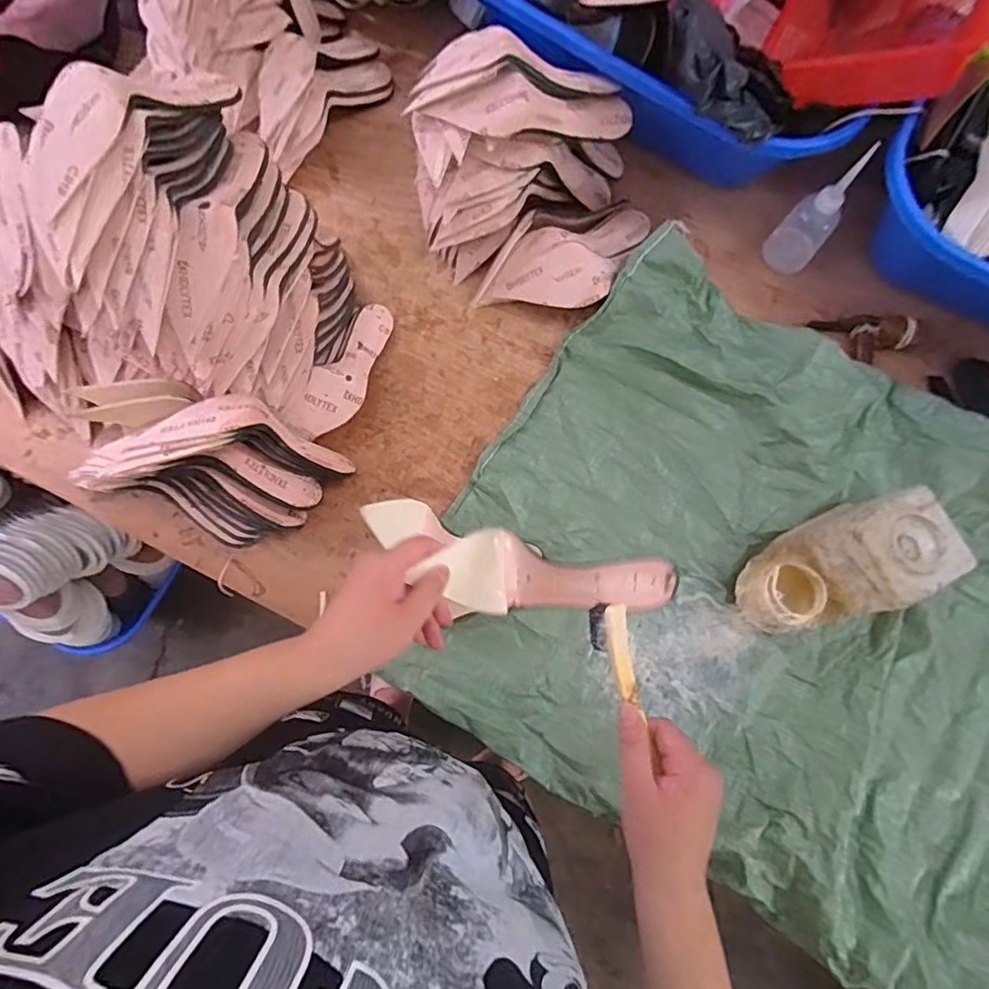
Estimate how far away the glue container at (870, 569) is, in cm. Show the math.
Edges: (733, 592), (961, 535)
Physical size ≈ 26.9 cm
Size in pixels = √((961 - 733)² + (592 - 535)²) = 235 px
Focal length ≈ 550 px
Distance = focal length · physical size / size in pixels = 550 · 26.9 / 235 = 63.0 cm
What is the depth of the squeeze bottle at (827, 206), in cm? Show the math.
Edges: (879, 139), (771, 269)
Physical size ≈ 22.3 cm
Size in pixels = √((879 - 771)² + (269 - 139)²) = 169 px
Distance = focal length · physical size / size in pixels = 550 · 22.3 / 169 = 72.6 cm
